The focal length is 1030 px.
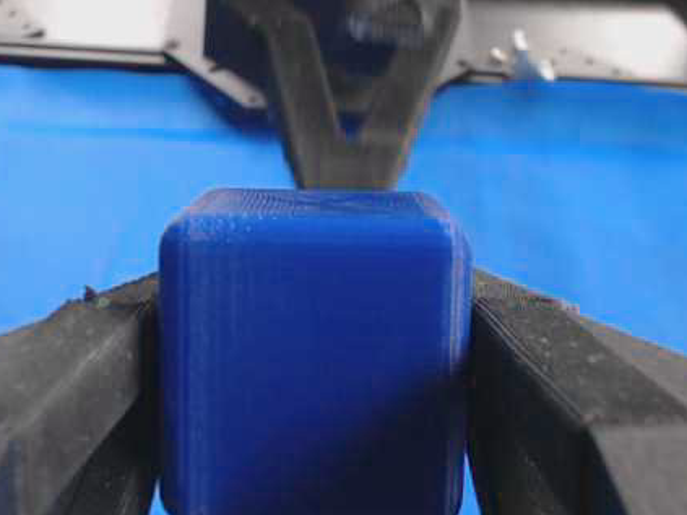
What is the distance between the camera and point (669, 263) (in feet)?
1.89

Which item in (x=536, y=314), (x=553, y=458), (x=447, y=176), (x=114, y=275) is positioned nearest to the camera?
(x=553, y=458)

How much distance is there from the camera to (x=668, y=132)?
0.65 meters

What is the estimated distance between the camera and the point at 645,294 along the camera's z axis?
55.7cm

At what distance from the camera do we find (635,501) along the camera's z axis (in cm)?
8.5

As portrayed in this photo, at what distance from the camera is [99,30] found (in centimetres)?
69.7

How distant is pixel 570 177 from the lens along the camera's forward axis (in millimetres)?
620

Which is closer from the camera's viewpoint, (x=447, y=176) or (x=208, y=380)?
(x=208, y=380)

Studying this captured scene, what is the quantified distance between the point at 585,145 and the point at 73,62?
0.32 m

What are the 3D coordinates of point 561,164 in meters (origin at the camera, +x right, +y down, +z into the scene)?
(0.131, -0.056, 0.627)

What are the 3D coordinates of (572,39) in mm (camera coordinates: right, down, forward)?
(160, -153, 731)

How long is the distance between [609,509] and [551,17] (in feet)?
2.30

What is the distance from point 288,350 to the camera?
118 mm

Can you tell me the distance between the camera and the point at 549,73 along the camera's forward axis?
2.158 ft

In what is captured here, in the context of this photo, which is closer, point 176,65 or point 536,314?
point 536,314

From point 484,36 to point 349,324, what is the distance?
636 millimetres

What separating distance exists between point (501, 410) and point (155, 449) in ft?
0.15

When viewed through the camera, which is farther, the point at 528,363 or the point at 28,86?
the point at 28,86

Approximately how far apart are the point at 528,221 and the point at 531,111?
0.09 meters

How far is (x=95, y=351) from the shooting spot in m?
0.12

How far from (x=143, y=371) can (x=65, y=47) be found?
0.56 meters

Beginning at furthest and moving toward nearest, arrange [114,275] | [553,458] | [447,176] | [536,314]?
[447,176] → [114,275] → [536,314] → [553,458]

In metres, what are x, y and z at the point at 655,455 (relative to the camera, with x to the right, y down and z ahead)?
(0.027, 0.017, 0.089)
